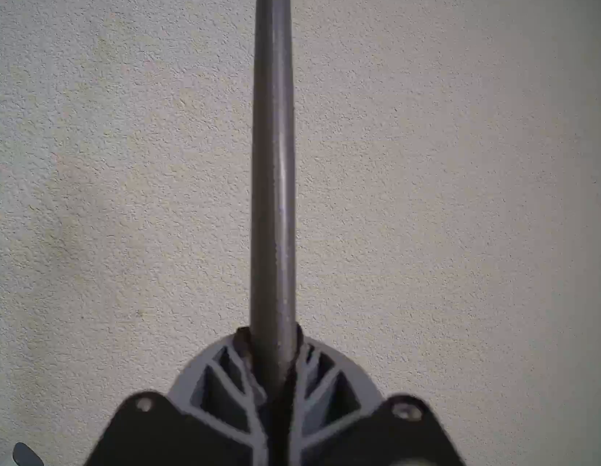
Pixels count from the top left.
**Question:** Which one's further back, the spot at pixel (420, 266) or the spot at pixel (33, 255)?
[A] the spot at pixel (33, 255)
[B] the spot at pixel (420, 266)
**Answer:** [B]

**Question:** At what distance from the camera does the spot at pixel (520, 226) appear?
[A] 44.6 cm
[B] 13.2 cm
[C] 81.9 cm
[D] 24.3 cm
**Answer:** [A]

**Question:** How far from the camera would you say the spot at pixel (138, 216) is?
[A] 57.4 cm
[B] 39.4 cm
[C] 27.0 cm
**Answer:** [C]

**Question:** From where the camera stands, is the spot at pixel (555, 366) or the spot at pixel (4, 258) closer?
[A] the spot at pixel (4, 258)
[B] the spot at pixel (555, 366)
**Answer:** [A]

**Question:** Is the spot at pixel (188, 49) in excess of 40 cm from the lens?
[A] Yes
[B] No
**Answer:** [B]

